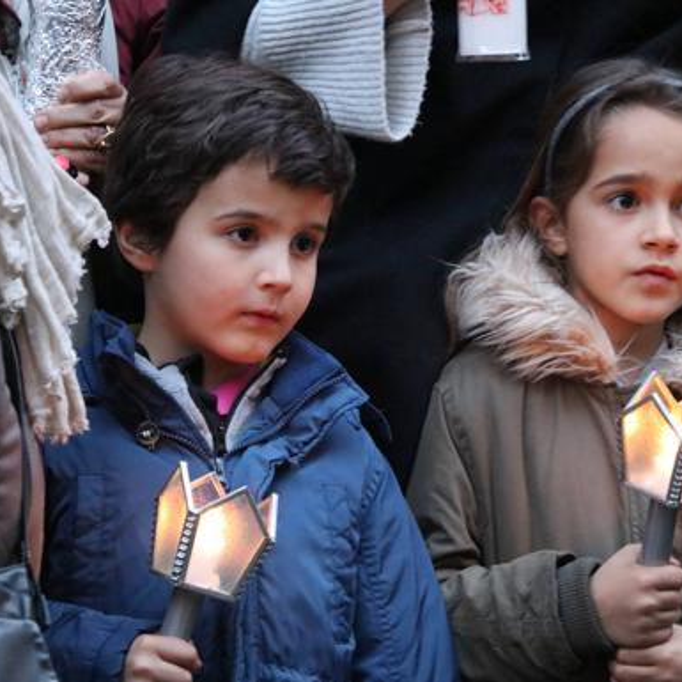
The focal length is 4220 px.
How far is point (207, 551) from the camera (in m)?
2.493
